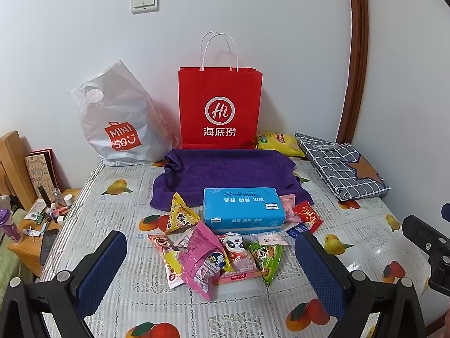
1. closer one? the red paper bag at (218, 98) / the blue tissue pack at (240, 210)
Reply in plain English.
The blue tissue pack is closer.
2. How wide is the blue tissue pack at (240, 210), for grasping purposes? Reply in plain English.
9.4 cm wide.
3. How long is the blue tissue pack at (240, 210), measured along its longest visible side? Reply in plain English.
Looks like 15.4 cm.
4. What is the true 3D distance from the blue tissue pack at (240, 210) to the red paper bag at (218, 98)? Reply in plain English.
About 32.0 cm.
